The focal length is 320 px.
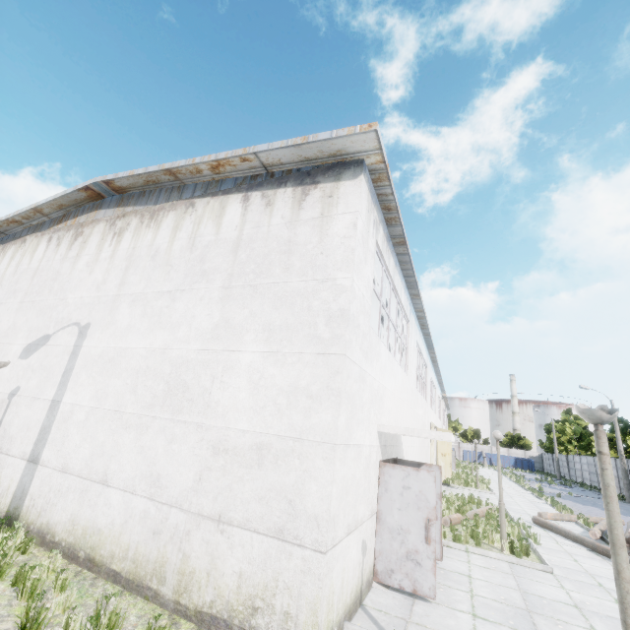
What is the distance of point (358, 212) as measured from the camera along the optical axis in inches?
233

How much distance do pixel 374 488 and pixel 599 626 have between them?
15.4 feet

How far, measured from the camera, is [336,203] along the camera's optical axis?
244 inches

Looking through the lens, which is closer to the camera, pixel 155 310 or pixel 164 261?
pixel 155 310

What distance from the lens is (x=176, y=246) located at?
304 inches

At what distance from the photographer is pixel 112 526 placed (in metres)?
5.55

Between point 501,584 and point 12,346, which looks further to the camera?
point 12,346

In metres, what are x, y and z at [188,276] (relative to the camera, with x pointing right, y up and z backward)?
(-2.87, 0.88, -7.14)

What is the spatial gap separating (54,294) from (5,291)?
3.04 metres

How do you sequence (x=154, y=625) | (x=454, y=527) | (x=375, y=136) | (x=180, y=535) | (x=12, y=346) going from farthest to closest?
1. (x=454, y=527)
2. (x=12, y=346)
3. (x=375, y=136)
4. (x=180, y=535)
5. (x=154, y=625)

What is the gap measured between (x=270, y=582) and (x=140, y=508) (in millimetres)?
2721

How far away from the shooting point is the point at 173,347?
6520 millimetres

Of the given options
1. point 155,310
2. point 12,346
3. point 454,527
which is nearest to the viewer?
point 155,310

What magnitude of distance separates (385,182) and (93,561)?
903 centimetres

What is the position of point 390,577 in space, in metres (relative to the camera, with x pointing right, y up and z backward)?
(1.48, -5.16, -6.20)

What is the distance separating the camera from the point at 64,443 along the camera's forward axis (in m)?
6.78

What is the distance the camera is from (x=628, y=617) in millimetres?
2408

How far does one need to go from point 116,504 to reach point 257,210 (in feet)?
20.8

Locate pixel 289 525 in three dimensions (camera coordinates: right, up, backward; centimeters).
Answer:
(-35, -294, -441)

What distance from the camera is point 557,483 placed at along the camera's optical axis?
3859 cm

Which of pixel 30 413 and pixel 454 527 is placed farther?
pixel 454 527

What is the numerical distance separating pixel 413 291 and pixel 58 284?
11.5 meters

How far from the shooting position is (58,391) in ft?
24.6
